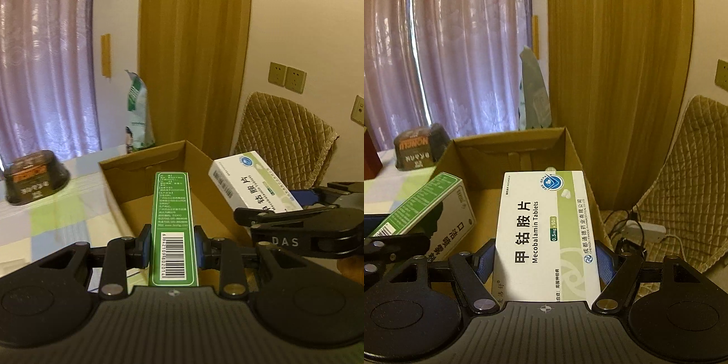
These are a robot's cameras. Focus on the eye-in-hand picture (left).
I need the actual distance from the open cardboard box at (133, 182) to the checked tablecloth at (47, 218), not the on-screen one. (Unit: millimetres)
~232 mm
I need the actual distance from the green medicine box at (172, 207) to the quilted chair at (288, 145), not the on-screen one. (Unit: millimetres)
~697 mm
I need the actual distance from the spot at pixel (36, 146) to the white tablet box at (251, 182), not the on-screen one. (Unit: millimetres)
~1512 mm
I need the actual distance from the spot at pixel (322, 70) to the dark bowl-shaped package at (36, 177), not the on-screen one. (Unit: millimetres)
~942 mm
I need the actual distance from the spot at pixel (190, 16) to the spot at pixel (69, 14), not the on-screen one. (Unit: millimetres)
~896 mm
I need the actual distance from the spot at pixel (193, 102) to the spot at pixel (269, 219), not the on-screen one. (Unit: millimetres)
~712 mm
